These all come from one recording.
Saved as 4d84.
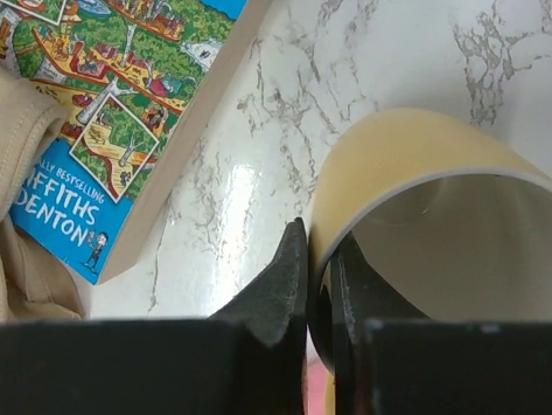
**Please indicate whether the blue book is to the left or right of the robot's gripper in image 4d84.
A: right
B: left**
B

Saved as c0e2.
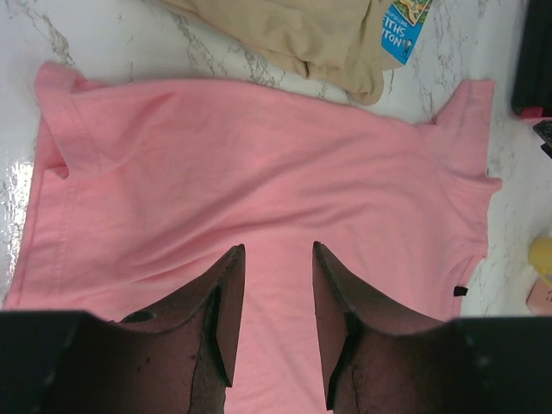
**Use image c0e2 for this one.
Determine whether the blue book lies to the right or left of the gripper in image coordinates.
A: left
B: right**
B

